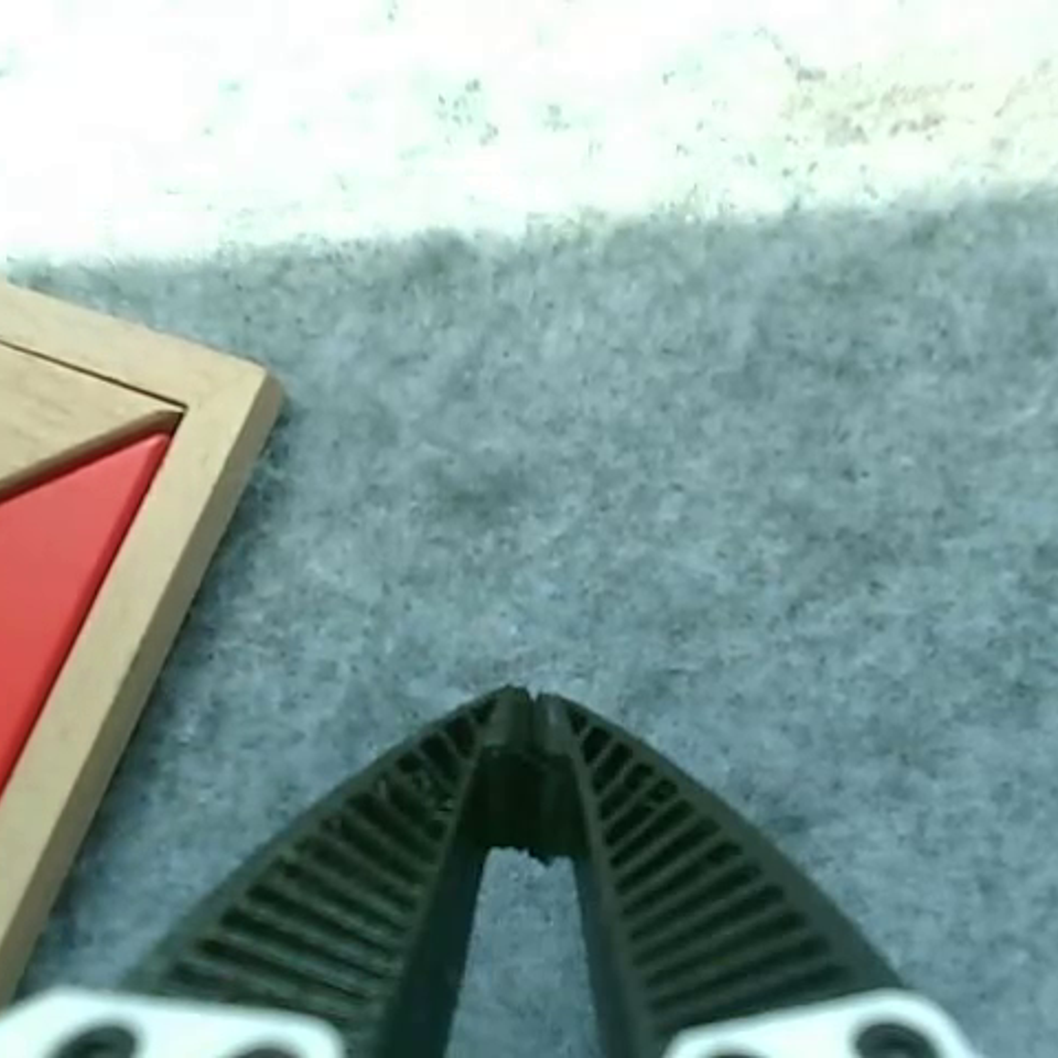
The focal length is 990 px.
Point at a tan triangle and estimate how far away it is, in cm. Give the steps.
Location: (25, 417)
Opposite edges: (4, 492), (50, 362)
Size in the image = √((50 − 4)² + (492 − 362)²) = 138 px
True size ≈ 2.1 cm
Depth = focal length × true size / size in the image = 990 × 2.1 / 138 = 15.1 cm
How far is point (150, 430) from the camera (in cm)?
15.0
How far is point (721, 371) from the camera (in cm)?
15.8
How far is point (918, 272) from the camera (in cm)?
16.1
